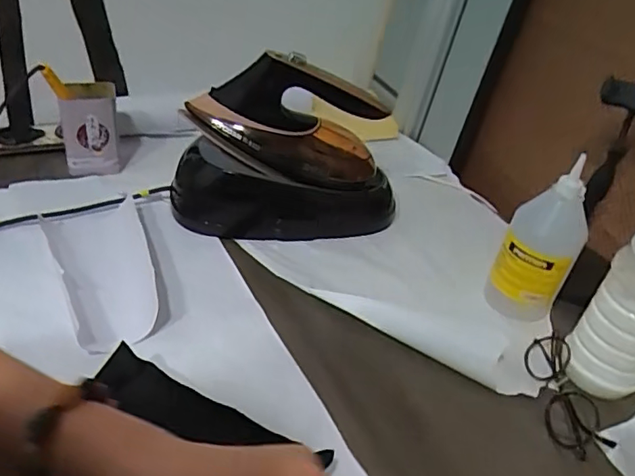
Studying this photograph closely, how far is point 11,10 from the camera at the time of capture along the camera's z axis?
2.410 ft

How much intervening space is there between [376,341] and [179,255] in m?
0.26

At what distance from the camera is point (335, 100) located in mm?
664

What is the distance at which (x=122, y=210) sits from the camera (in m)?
0.67

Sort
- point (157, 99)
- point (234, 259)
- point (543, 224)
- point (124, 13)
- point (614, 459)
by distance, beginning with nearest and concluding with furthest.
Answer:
point (614, 459) < point (543, 224) < point (234, 259) < point (124, 13) < point (157, 99)

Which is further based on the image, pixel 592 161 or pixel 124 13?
pixel 124 13

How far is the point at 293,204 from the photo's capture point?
69.9cm

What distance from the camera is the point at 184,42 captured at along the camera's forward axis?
63.3cm

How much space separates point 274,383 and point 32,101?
2.007 feet

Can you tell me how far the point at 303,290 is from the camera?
62.0 cm

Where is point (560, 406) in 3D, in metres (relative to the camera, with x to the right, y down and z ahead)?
(0.242, 0.168, 0.538)

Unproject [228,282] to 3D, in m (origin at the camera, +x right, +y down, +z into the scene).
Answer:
(-0.102, 0.052, 0.610)

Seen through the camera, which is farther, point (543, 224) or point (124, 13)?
point (124, 13)

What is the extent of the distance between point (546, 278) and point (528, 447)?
0.603ft

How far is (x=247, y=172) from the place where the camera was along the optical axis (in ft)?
2.18

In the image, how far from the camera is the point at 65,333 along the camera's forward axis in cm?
50.1

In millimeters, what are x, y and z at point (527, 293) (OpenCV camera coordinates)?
(239, 63, 612)

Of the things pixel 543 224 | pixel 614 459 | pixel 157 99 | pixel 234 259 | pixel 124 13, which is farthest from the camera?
pixel 157 99

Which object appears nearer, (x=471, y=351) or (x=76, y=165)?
(x=471, y=351)

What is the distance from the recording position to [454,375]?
0.55 metres

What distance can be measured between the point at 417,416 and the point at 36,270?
423mm

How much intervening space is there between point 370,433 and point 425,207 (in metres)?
0.43

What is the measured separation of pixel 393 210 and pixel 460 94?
0.28 meters
